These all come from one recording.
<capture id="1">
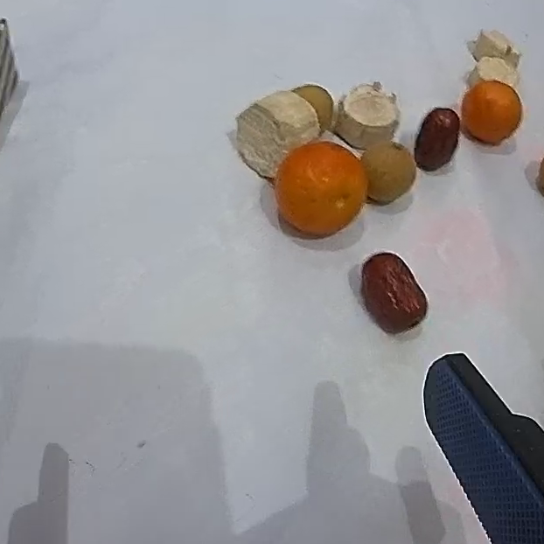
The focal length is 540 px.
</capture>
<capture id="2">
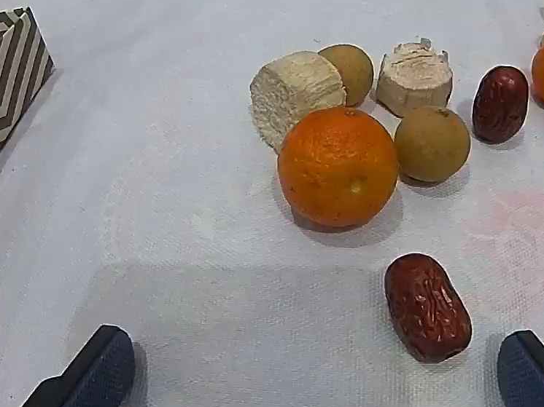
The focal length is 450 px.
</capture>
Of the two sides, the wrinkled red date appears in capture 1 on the right.
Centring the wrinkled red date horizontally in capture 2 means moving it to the left.
